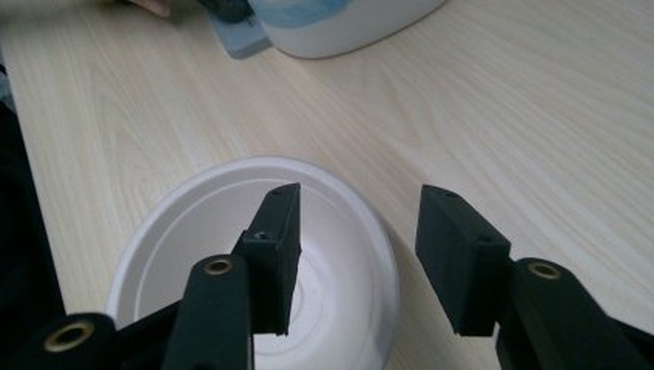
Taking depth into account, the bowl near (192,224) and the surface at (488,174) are 0.17 metres apart.
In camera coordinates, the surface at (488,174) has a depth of 0.20 metres.
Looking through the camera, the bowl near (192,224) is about 0.18 metres away.
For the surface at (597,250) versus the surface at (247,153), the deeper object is the surface at (247,153).
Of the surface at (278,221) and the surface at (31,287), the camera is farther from the surface at (31,287).
